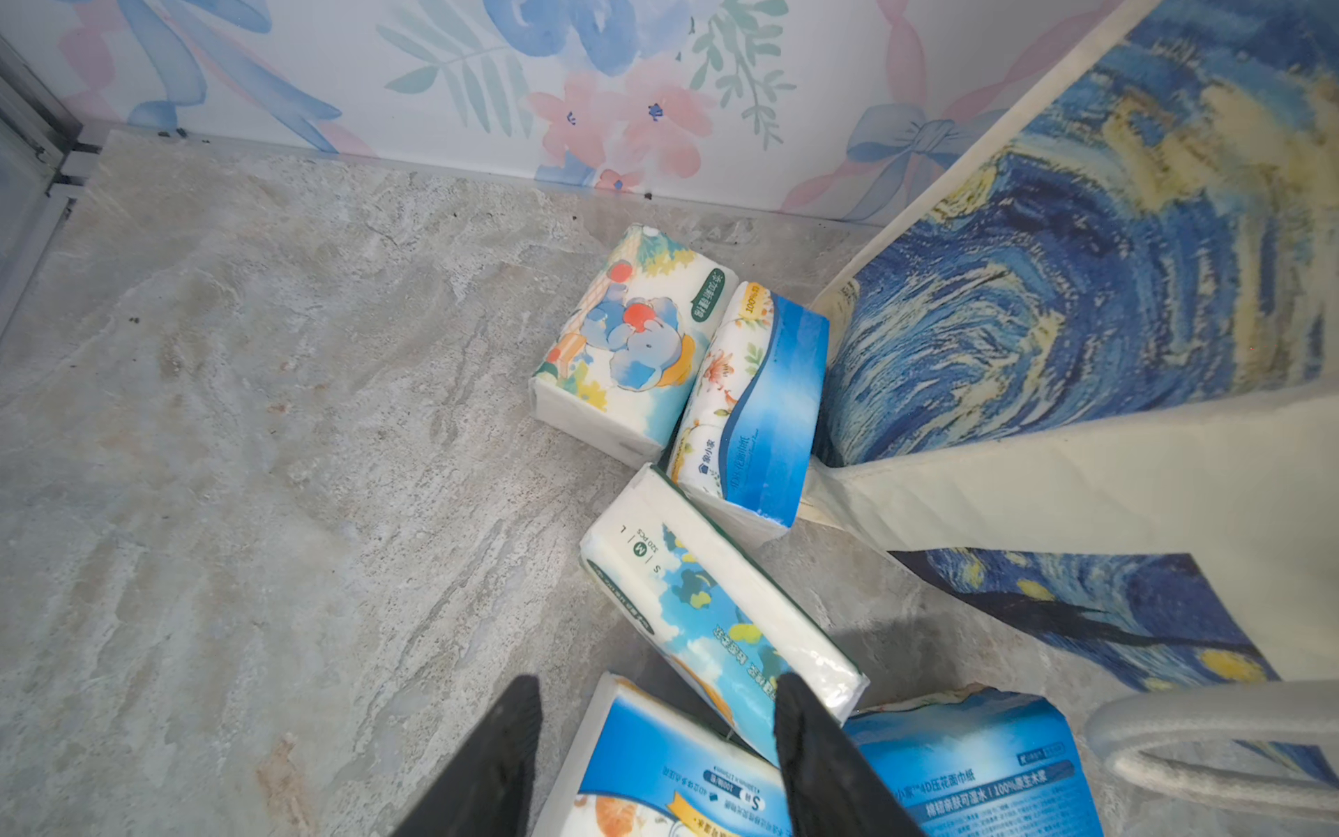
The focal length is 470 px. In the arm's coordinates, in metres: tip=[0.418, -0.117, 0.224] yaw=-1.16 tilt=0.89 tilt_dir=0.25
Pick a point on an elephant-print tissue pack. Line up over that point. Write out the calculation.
Elephant-print tissue pack: at (611, 385)
Going straight down, the gripper lands at: (594, 658)
Gap right in the picture ≈ -0.002 m
Gap up in the picture ≈ 0.141 m
Picture right, in the arm's axes = (cos(yaw), sin(yaw)) = (cos(-1.16), sin(-1.16)) = (0.399, -0.917)
Picture up, in the arm's axes = (-sin(yaw), cos(yaw)) = (0.917, 0.399)
Move = gap right · picture right + gap up · picture up = -0.002 · (0.399, -0.917) + 0.141 · (0.917, 0.399) = (0.128, 0.058) m
New position = tip + move = (0.418, -0.117) + (0.128, 0.058) = (0.546, -0.059) m
Distance to move = √(0.128² + 0.058²) = 0.141 m
Lined up before moving (within 0.02 m)? 0.141 ≥ 0.02, so no
